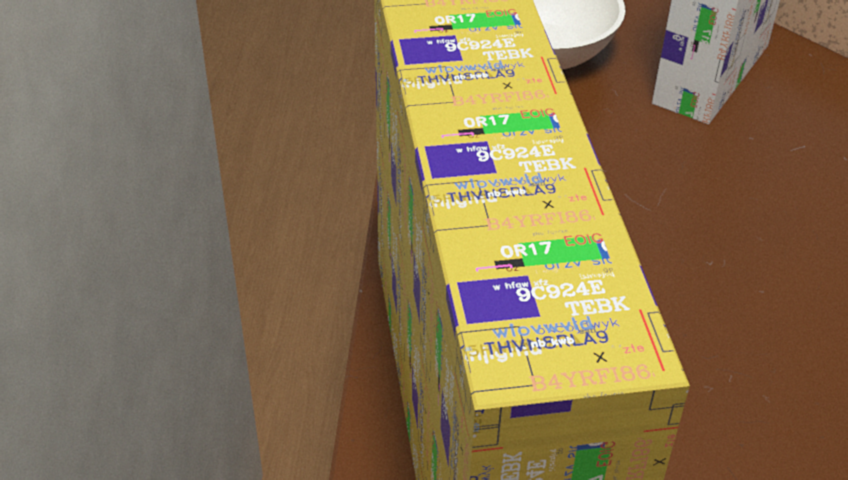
What's the length of the vector from the point at <562, 246> to the point at <400, 374> (millimetres)? No need to be exact.
roughly 174 mm
depth from camera for the point at <546, 93>
(in millimetres) No need to be exact.
It's roughly 379 mm from the lens.
Quick one: depth of the point at <408, 271> (millimetres)? No need to be exact.
I'd estimate 412 mm.
What is the depth value of the point at <400, 374> (millimetres)? No need to be exact.
Somewhere near 484 mm.
